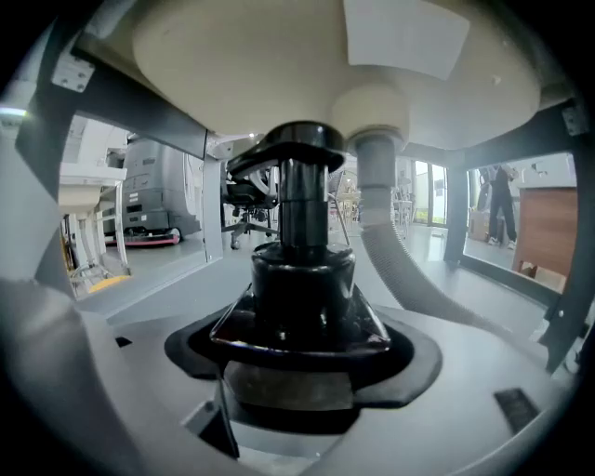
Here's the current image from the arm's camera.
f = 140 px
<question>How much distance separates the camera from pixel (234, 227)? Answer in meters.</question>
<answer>Somewhere near 1.111 meters.</answer>
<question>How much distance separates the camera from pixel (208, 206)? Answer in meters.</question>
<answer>Somewhere near 0.304 meters.</answer>
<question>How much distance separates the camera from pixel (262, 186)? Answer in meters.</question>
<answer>Somewhere near 0.914 meters.</answer>
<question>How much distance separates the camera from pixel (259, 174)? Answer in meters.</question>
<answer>Somewhere near 0.931 meters.</answer>
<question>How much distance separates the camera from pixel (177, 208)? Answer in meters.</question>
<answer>Somewhere near 0.996 meters.</answer>
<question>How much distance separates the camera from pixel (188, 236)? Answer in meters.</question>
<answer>Somewhere near 1.151 meters.</answer>
